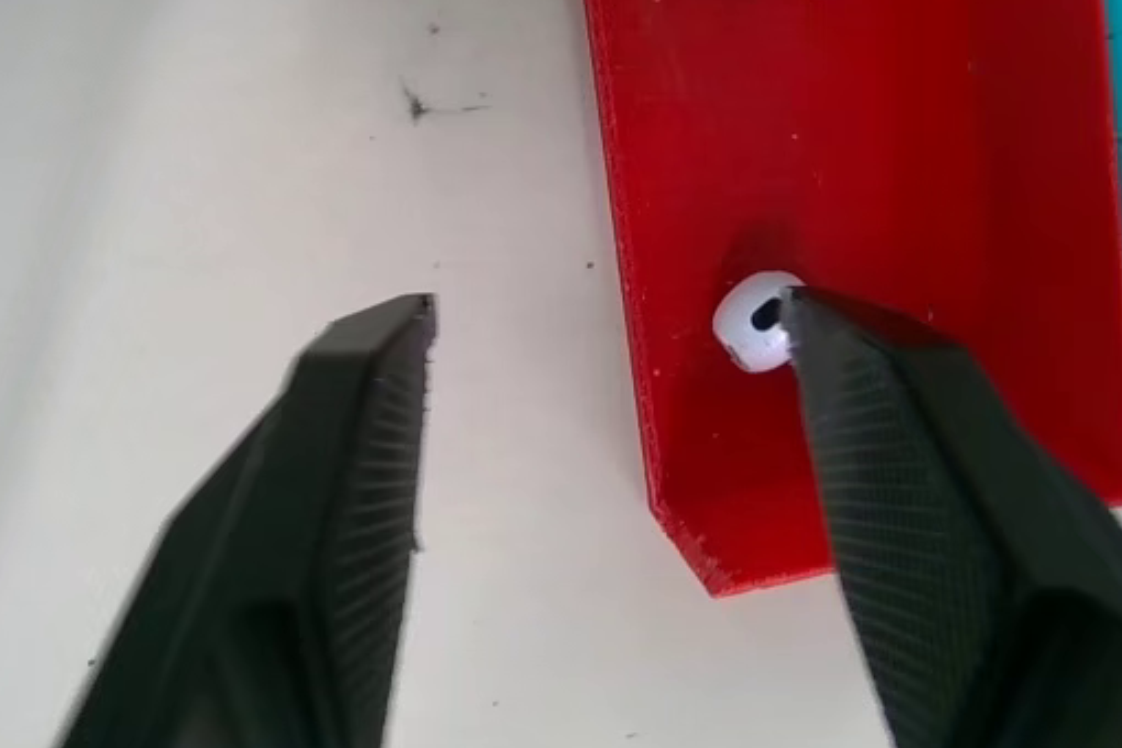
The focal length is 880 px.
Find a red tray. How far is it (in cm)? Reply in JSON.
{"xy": [740, 141], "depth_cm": 16.1}
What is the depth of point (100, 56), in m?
0.155
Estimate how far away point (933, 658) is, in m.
0.067
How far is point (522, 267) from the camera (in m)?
0.165
